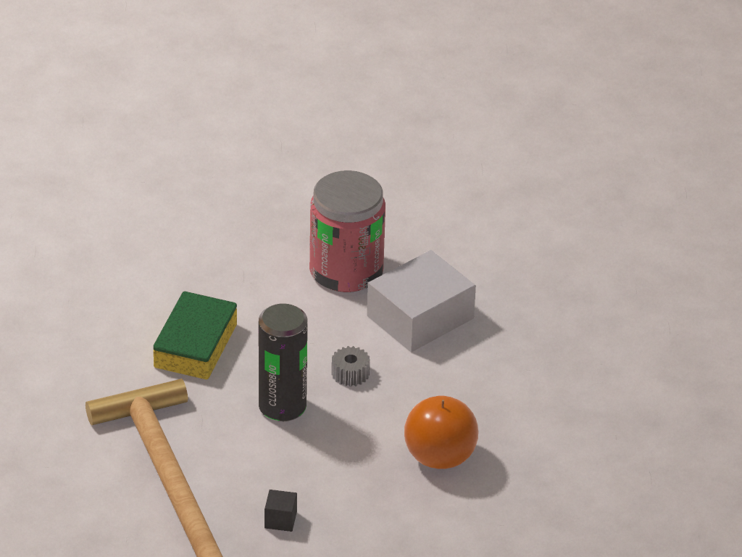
How far does the box at <421, 300> lie from the point of view of this shot? Round it.
It's 3.5 meters away.
how far the box at <421, 300> from the gear at <351, 366>
Round it.
The distance is about 0.1 meters.
What's the 3D distance the point at <430, 274> to the point at <243, 505>? Round it.
Approximately 0.4 meters.
